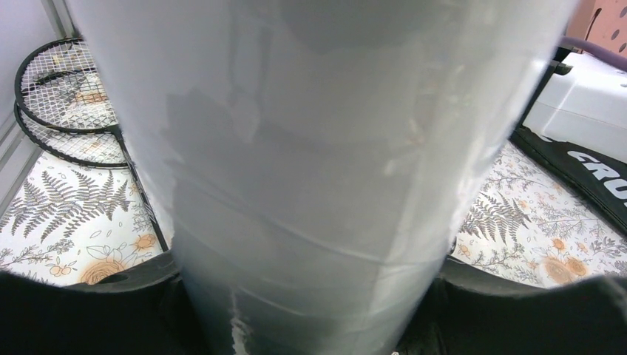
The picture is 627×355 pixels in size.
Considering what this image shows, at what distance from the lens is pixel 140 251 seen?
14.21 inches

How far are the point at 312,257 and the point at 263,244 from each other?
10mm

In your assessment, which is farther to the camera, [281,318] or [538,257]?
[538,257]

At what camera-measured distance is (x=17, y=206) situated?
1.191ft

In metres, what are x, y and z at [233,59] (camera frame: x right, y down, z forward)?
(-0.012, -0.018, 0.046)

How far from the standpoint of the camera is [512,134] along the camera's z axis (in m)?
0.659

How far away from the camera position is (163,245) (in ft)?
1.202

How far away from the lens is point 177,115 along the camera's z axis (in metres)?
0.053

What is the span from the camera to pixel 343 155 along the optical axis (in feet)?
0.175

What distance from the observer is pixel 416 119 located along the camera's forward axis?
53 mm

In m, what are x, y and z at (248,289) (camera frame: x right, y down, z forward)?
(-0.015, 0.024, 0.071)

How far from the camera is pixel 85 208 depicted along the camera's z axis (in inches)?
14.90

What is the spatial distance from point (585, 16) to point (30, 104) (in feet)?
3.013

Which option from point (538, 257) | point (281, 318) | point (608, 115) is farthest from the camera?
point (538, 257)

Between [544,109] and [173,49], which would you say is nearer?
[173,49]

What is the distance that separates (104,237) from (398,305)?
389mm

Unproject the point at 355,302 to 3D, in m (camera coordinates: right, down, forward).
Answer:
(0.009, 0.027, 0.071)

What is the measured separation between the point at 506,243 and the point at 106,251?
54.7 centimetres

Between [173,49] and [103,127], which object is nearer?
[173,49]

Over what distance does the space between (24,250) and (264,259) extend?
0.410 m

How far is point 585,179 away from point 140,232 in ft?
2.506

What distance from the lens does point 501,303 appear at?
0.169ft

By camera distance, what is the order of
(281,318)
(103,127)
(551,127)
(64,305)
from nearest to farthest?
1. (64,305)
2. (281,318)
3. (551,127)
4. (103,127)
